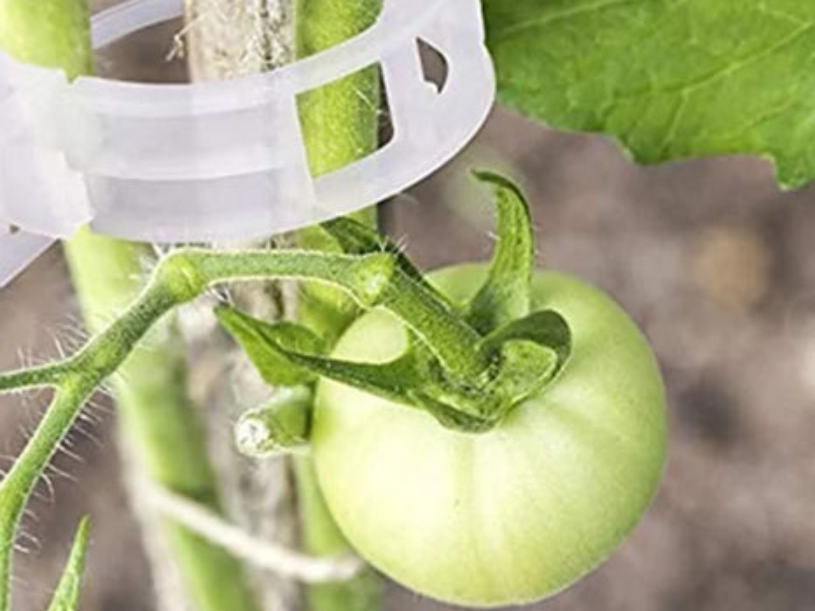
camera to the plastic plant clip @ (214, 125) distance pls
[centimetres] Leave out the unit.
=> 22.0
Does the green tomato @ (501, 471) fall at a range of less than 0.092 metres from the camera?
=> No.
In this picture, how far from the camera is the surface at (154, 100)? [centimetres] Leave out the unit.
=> 21.9
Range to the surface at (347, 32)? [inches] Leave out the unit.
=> 8.6
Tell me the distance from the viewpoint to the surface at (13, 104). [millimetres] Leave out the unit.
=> 224
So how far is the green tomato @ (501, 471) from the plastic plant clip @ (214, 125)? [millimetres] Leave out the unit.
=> 30
